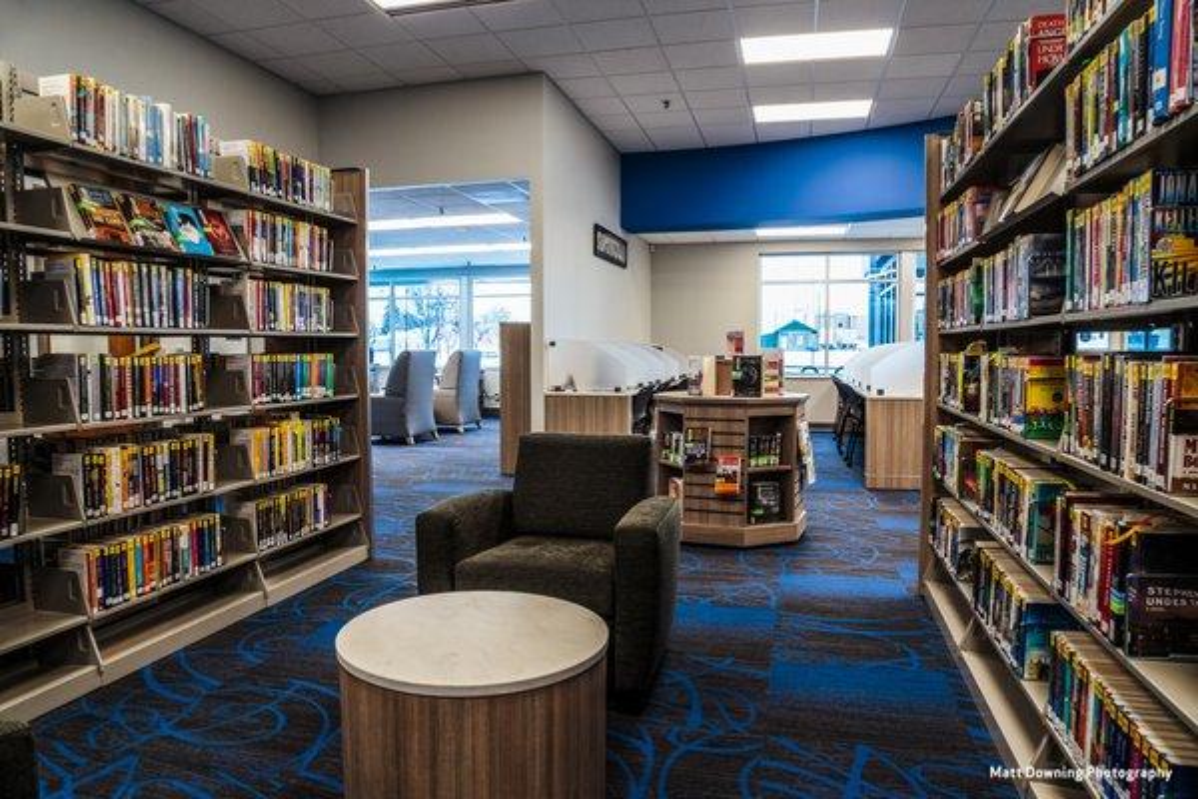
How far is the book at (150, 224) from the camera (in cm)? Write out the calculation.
Edges: (119, 194), (176, 248)
Physical span ~ 30.1 cm
Span in pixels = sqrt((176 - 119)**2 + (248 - 194)**2) = 79 px
Focal length ~ 810 px
Depth = focal length * physical span / span in pixels = 810 * 30.1 / 79 = 308.6 cm
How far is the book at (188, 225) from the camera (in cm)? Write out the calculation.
Edges: (163, 203), (213, 255)
Physical span ~ 29.6 cm
Span in pixels = sqrt((213 - 163)**2 + (255 - 203)**2) = 72 px
Depth = focal length * physical span / span in pixels = 810 * 29.6 / 72 = 333.0 cm
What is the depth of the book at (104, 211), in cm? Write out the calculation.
Edges: (72, 185), (131, 241)
Physical span ~ 29.3 cm
Span in pixels = sqrt((131 - 72)**2 + (241 - 185)**2) = 81 px
Depth = focal length * physical span / span in pixels = 810 * 29.3 / 81 = 293.0 cm
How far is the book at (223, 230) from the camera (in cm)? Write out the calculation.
Edges: (207, 208), (231, 257)
Physical span ~ 23.7 cm
Span in pixels = sqrt((231 - 207)**2 + (257 - 208)**2) = 55 px
Depth = focal length * physical span / span in pixels = 810 * 23.7 / 55 = 349.0 cm
